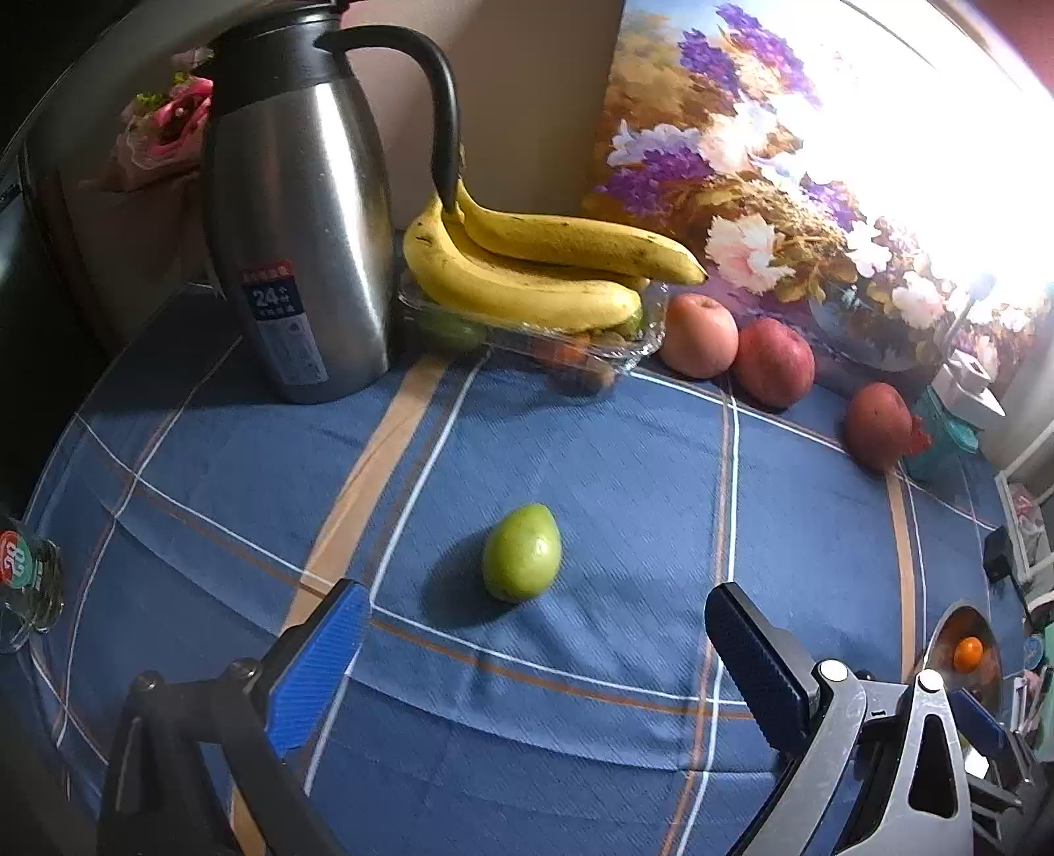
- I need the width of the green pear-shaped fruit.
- 3.9 centimetres
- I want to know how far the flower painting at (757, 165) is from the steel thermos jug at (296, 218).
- 33.6 centimetres
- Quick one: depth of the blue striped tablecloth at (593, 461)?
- 26.1 centimetres
